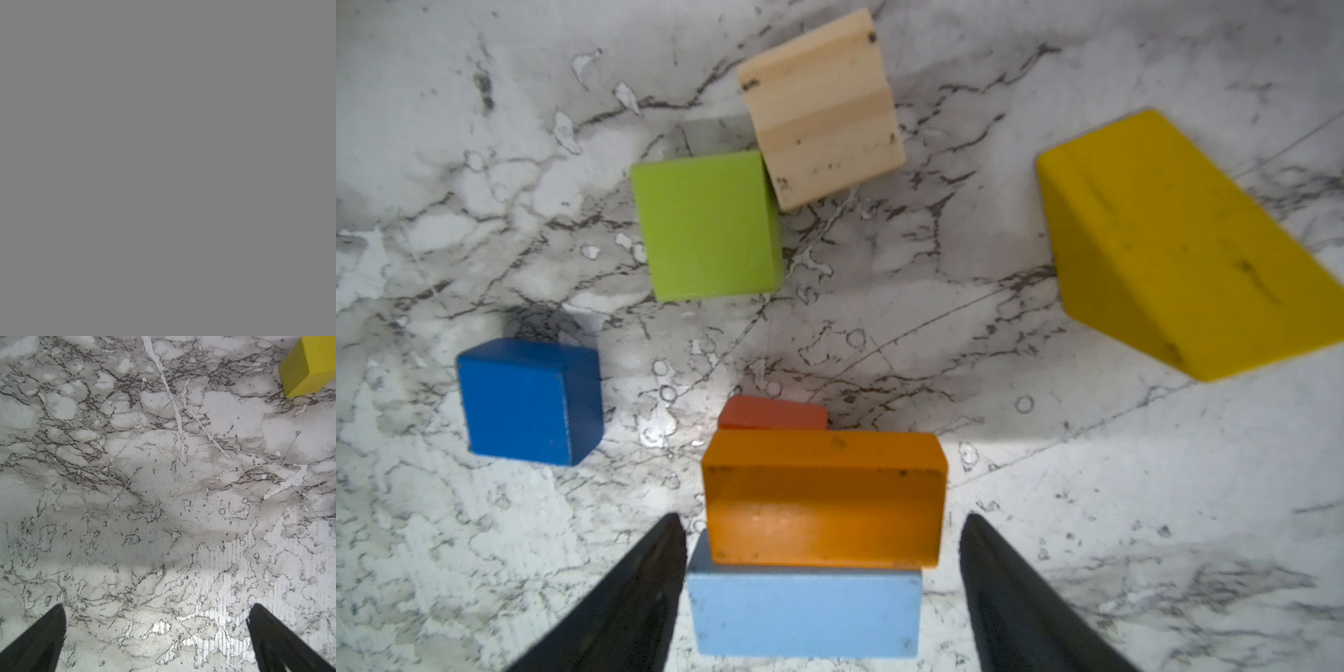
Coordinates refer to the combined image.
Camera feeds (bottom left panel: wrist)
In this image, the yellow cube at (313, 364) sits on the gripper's right.
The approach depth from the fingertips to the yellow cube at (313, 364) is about 4in.
